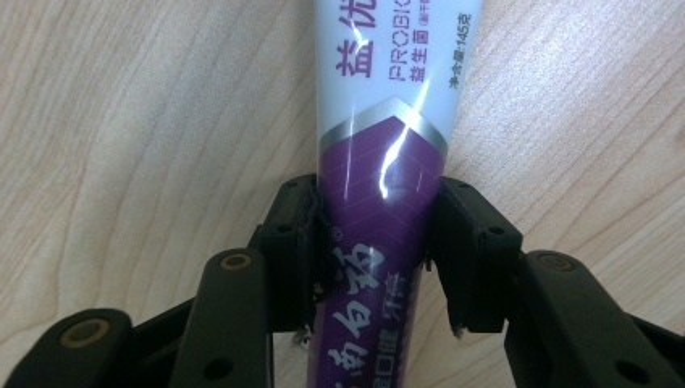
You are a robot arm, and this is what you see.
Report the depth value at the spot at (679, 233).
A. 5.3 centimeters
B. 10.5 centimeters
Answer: B.
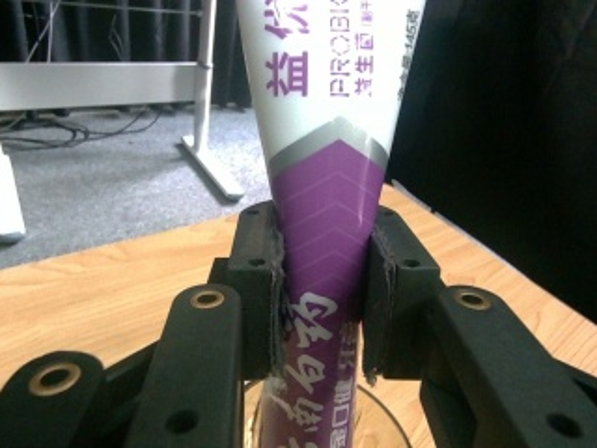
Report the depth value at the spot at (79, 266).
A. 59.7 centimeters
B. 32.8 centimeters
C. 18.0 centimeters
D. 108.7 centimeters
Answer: B.
